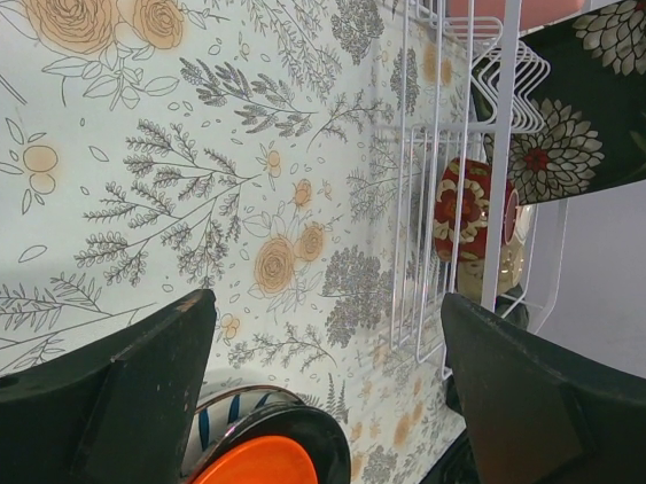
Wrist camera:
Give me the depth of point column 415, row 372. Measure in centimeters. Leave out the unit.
53.8
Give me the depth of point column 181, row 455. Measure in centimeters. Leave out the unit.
11.9
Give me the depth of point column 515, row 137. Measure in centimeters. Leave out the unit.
55.1
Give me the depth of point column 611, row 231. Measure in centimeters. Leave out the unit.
84.3
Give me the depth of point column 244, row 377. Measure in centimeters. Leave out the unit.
29.9
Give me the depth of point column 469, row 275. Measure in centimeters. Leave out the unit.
50.0
